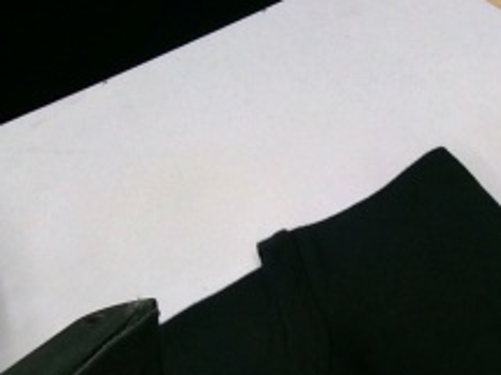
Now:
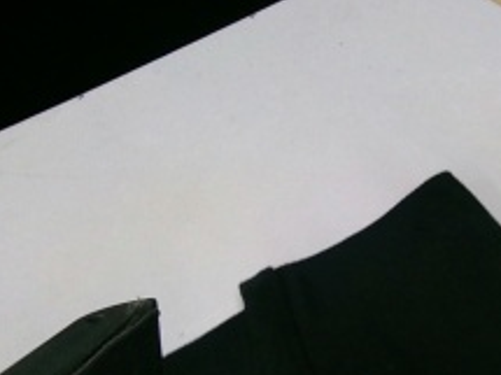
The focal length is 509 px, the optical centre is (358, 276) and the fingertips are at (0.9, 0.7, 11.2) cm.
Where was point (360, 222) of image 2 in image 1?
[364, 192]
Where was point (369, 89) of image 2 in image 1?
[372, 77]
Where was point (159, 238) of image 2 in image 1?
[182, 206]
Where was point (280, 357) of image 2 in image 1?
[294, 305]
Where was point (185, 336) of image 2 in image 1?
[208, 289]
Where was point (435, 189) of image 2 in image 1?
[432, 163]
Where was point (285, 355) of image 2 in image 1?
[299, 303]
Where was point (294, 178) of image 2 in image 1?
[304, 154]
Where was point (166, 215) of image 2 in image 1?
[188, 186]
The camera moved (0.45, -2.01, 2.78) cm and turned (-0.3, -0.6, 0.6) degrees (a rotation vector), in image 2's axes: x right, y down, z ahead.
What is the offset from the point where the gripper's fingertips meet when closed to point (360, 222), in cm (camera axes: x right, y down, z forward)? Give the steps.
In image 1: (364, 192)
Lens distortion: small
With the camera's turn undone = (364, 192) rotated by (0.3, 0.6, -0.6) degrees = (368, 189)
Disparity in y = 189 - 222 = -33 px
Pixels from centre = 189 - 276 = -87 px
Depth = (focal length × move down - pixels from centre × move ahead) / disparity = (509 × (-2.01) - (-87) × 2.78) / (-33) = (-1023.09 - (-241.86)) / (-33) = -781.23 / (-33) = 23.7 cm
Right of the camera = (x - centre x) × depth / focal length = (360 - 358) × 23.7 / 509 = 0.1 cm
Down from the camera = (y - centre y) × depth / focal length = (222 - 276) × 23.7 / 509 = -2.5 cm
From the fingertips = (right, down, depth) - fingertips = (0.1, -2.5, 23.7) - (0.9, 0.7, 11.2) = (-0.8, -3.2, 12.5) cm
Between the fingers? no
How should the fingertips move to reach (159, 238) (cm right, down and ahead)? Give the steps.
In image 1: (182, 206)
Lens distortion: small
With the camera's turn undone = (182, 206) rotated by (0.3, 0.6, -0.6) degrees = (187, 205)
Disparity in y = 205 - 238 = -33 px
Pixels from centre = 205 - 276 = -71 px
Depth = (focal length × move down - pixels from centre × move ahead) / disparity = (509 × (-2.01) - (-71) × 2.78) / (-33) = (-1023.09 - (-197.38)) / (-33) = -825.71 / (-33) = 25.0 cm
Right of the camera = (x - centre x) × depth / focal length = (159 - 358) × 25.0 / 509 = -9.8 cm
Down from the camera = (y - centre y) × depth / focal length = (238 - 276) × 25.0 / 509 = -1.9 cm
From the fingertips = (right, down, depth) - fingertips = (-9.8, -1.9, 25.0) - (0.9, 0.7, 11.2) = (-10.7, -2.6, 13.8) cm
Between the fingers? no
